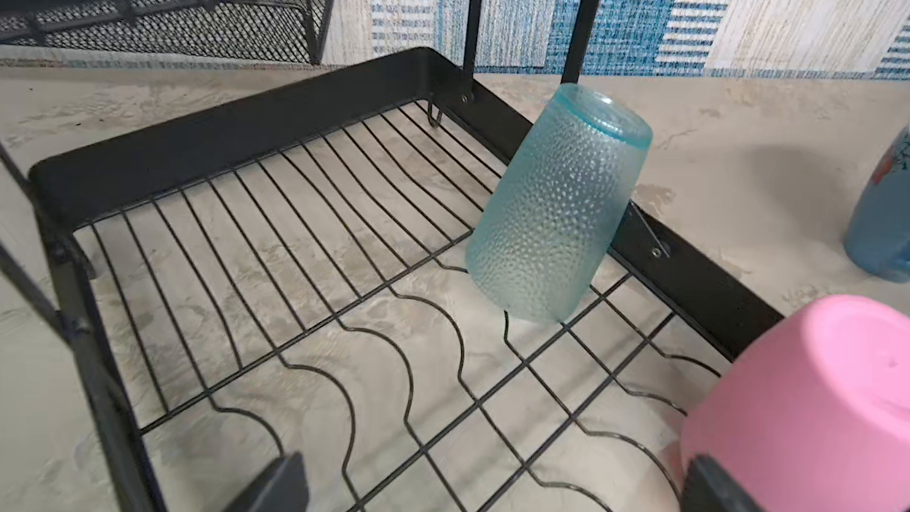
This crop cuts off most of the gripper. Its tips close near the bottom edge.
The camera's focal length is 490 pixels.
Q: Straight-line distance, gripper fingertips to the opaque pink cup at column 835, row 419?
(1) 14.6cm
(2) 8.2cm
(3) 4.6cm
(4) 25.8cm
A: (1)
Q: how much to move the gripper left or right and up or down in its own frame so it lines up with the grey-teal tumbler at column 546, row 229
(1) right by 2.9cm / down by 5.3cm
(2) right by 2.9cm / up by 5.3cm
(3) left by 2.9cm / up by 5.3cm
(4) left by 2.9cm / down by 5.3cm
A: (1)
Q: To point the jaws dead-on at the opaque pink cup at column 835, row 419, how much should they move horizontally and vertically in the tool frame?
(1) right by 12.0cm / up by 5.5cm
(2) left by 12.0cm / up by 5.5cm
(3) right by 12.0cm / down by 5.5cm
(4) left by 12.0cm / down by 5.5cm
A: (3)
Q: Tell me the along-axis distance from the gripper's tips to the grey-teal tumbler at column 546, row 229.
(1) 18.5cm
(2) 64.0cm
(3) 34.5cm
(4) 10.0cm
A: (1)
